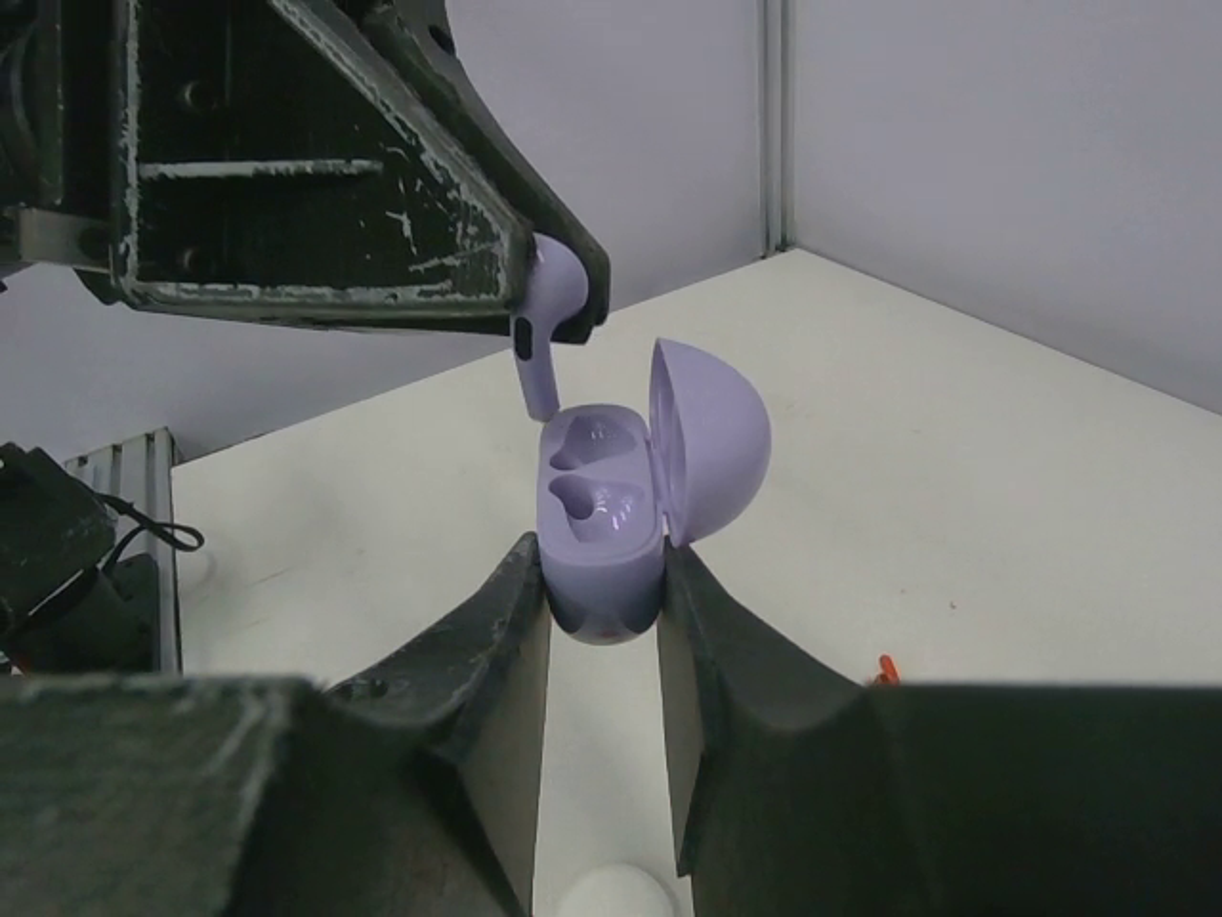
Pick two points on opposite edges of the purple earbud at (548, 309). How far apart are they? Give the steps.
True span ~ 2.7 cm
Opposite edges: (525, 403), (564, 247)
Span in pixels = sqrt((564 - 525)**2 + (403 - 247)**2) = 161 px
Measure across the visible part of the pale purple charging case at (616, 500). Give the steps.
True span ~ 4.6 cm
Opposite edges: (549, 585), (726, 365)
Span in pixels = sqrt((726 - 549)**2 + (585 - 365)**2) = 282 px
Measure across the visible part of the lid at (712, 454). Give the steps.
True span ~ 3.0 cm
Opposite edges: (702, 350), (720, 528)
Span in pixels = sqrt((720 - 702)**2 + (528 - 350)**2) = 179 px
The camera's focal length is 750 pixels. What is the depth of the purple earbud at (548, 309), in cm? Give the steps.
Distance = focal length * true span / span in pixels = 750 * 2.7 / 161 = 12.6 cm
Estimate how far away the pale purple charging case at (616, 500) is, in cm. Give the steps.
Distance = focal length * true span / span in pixels = 750 * 4.6 / 282 = 12.2 cm
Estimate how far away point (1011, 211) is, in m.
0.644
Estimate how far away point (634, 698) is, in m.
0.401
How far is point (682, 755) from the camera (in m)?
0.099
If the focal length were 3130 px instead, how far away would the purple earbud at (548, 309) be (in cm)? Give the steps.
Distance = focal length * true span / span in pixels = 3130 * 2.7 / 161 = 52.5 cm
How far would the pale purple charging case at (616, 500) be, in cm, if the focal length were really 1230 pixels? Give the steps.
Distance = focal length * true span / span in pixels = 1230 * 4.6 / 282 = 20.1 cm
